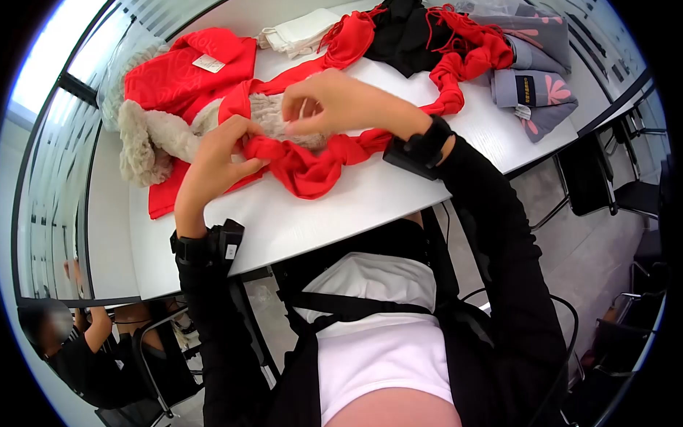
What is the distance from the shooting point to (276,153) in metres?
0.265

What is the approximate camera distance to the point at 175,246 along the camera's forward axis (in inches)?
8.14

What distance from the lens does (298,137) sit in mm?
277

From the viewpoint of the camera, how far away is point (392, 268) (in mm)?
370

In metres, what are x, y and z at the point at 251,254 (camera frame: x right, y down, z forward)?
(-0.126, 0.058, 0.293)

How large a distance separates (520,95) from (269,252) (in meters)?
0.441

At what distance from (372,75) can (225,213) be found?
316mm

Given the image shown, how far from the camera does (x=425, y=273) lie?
0.386 m

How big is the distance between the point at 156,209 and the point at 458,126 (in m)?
0.536

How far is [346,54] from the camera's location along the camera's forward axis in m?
0.298

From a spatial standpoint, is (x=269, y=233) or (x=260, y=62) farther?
(x=260, y=62)

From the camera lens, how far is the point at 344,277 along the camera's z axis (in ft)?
1.186

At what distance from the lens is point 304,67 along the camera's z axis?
31.9 cm

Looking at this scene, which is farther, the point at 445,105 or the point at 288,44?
the point at 288,44

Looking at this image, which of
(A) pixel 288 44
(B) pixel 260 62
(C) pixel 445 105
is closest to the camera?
(C) pixel 445 105

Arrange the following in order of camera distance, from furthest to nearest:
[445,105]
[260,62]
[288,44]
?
[260,62] > [288,44] > [445,105]

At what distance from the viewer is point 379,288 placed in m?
0.332

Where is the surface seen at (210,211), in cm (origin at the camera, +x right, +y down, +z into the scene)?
(-20.1, -0.3, 30.4)

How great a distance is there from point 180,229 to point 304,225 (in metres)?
0.160

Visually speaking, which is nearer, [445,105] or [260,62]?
[445,105]

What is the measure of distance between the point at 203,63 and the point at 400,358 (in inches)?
20.95

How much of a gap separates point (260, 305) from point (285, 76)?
91.3cm

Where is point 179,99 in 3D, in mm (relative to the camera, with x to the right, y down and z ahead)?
(-298, -209, 292)
